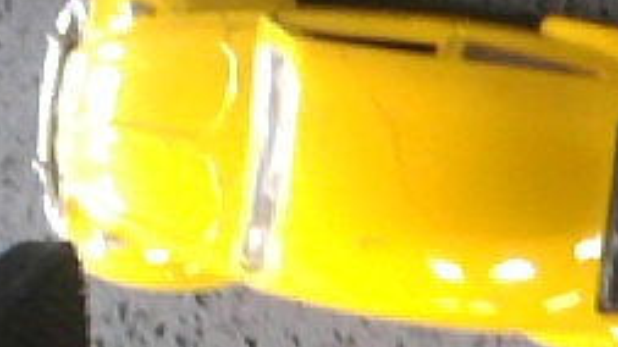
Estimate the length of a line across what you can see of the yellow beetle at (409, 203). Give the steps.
Physical span ≈ 4.3 cm
Edge pixels: (392, 318), (438, 16)
Span in pixels = √((438 - 392)² + (318 - 16)²) = 305 px
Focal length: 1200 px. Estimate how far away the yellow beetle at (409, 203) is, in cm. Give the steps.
Distance from the camera = focal length × physical span / span in pixels = 1200 × 4.3 / 305 = 16.9 cm
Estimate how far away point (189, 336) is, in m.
0.197
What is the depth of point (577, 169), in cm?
16.2
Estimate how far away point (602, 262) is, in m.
0.163
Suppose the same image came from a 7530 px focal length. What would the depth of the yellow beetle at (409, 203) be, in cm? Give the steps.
Distance from the camera = focal length × physical span / span in pixels = 7530 × 4.3 / 305 = 106.2 cm
